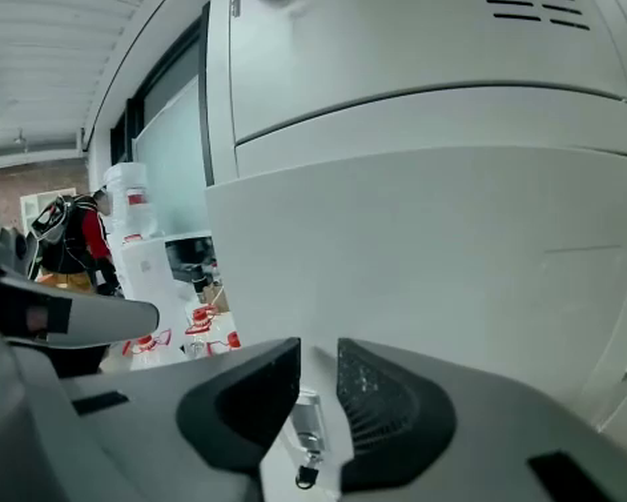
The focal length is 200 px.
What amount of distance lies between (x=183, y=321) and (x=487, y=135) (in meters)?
1.570

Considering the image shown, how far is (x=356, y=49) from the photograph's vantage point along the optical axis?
0.075 metres

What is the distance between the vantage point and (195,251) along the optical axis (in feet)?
6.597

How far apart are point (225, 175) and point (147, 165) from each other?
8.006 ft

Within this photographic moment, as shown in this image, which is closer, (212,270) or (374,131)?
(374,131)

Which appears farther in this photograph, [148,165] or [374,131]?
[148,165]

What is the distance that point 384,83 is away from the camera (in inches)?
3.00

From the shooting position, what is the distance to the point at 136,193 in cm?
93.2

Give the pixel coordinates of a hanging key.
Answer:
(308,477)

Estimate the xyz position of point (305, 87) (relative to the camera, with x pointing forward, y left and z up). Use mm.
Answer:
(94, 5, 93)

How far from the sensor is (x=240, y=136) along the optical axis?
12.3 centimetres

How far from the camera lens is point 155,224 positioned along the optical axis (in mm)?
1096

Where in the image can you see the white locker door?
(449, 252)

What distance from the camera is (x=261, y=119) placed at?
4.42 inches

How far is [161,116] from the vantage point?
1.386m

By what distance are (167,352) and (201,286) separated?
0.528 metres

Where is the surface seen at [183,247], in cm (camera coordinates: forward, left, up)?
(203.8, 146.0, 2.7)

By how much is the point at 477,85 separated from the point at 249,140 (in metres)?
0.135

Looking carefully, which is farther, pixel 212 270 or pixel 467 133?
pixel 212 270
